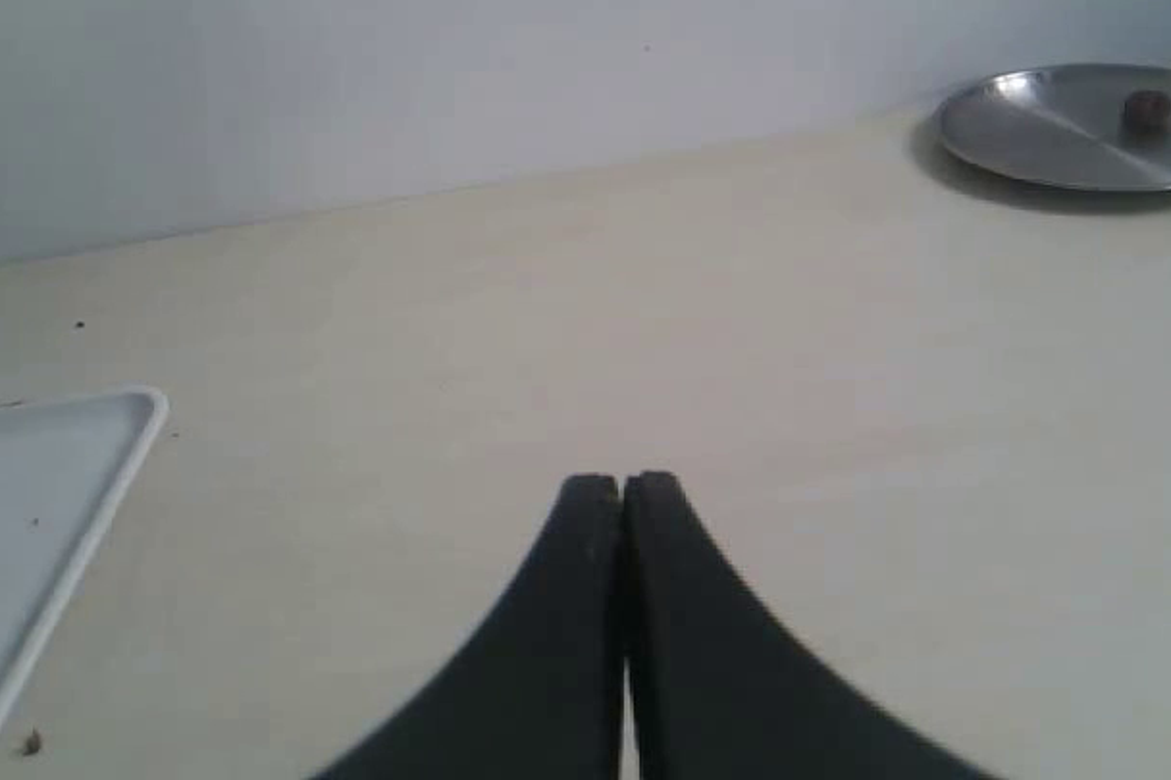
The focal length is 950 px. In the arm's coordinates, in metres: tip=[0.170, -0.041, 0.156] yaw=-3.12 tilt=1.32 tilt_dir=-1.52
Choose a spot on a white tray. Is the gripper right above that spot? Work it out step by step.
White tray: at (66, 457)
Where the gripper would land: below the picture
Offset right in the picture ≈ -0.276 m
Offset up in the picture ≈ 0.246 m
Picture right, in the arm's axes = (cos(yaw), sin(yaw)) = (cos(-3.12), sin(-3.12)) = (-1.000, -0.022)
Picture up, in the arm's axes = (-sin(yaw), cos(yaw)) = (0.022, -1.000)
Move = offset right * picture right + offset up * picture up = -0.276 * (-1.000, -0.022) + 0.246 * (0.022, -1.000) = (0.281, -0.240) m
Goal = tip + move = (0.170, -0.041) + (0.281, -0.240) = (0.451, -0.281) m
Distance to move = sqrt(0.281^2 + (-0.240)^2) = 0.370 m
Lined up (within 0.02 m)? 0.370 >= 0.02, so no
